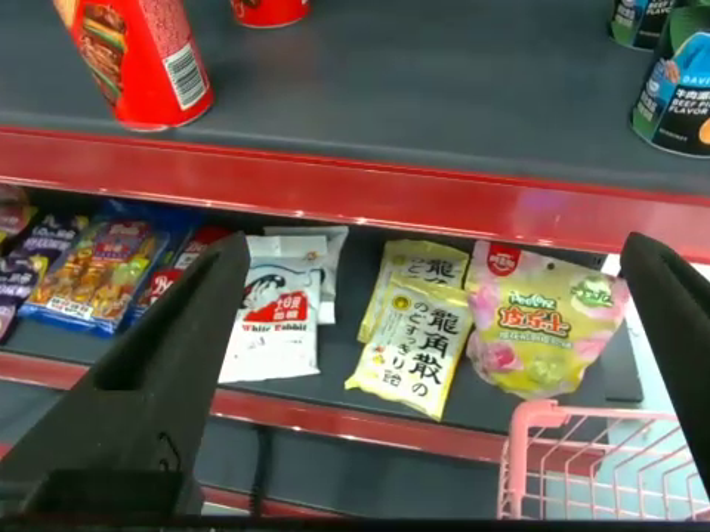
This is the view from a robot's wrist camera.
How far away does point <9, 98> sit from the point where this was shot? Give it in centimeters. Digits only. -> 37.6
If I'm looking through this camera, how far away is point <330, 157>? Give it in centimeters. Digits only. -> 30.3
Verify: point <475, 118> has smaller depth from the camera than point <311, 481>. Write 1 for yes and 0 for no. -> 1
